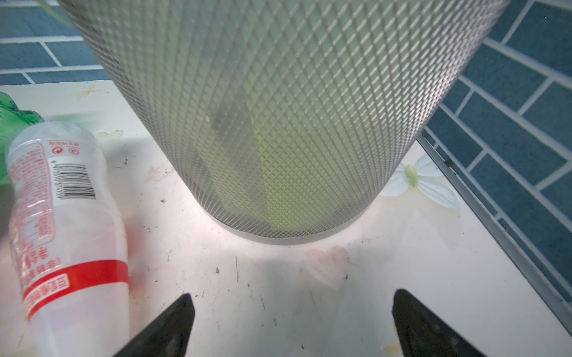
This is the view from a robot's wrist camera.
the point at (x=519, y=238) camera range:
225 mm
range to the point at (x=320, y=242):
177 mm
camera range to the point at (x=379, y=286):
157 mm
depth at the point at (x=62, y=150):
151 mm
